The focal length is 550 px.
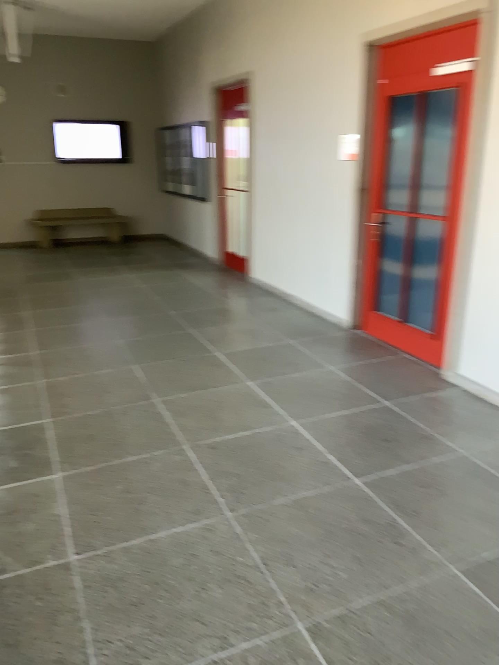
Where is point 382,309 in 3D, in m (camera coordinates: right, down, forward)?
(1.20, -0.14, 4.95)

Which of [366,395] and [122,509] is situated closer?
[122,509]

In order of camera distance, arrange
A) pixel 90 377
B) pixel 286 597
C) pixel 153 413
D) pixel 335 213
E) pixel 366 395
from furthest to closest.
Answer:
1. pixel 335 213
2. pixel 90 377
3. pixel 366 395
4. pixel 153 413
5. pixel 286 597

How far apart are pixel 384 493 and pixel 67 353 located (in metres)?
2.87

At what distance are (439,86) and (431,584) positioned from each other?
3192 mm

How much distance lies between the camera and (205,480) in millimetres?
2775

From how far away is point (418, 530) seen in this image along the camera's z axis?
2.41m

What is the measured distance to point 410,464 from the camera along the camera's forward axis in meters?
2.90

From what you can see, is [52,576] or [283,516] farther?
[283,516]

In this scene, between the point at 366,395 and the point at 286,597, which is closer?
the point at 286,597

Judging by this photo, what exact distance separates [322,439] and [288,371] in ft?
3.33

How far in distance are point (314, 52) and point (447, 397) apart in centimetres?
310

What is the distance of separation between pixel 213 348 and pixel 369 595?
278cm

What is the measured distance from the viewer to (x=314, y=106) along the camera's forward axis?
15.9ft

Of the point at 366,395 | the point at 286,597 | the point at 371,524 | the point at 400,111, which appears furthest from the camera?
the point at 400,111

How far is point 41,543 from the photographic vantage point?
2.34 m

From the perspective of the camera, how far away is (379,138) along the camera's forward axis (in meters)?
4.50

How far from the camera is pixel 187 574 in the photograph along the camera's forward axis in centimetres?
216

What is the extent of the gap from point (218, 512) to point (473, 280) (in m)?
2.36

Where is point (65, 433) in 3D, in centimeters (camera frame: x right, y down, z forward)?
(-107, 63, 323)

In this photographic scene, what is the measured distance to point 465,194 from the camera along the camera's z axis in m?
3.65

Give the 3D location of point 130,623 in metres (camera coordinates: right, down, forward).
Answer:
(-0.42, 1.05, 1.94)

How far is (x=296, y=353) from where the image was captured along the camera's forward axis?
4.49 m
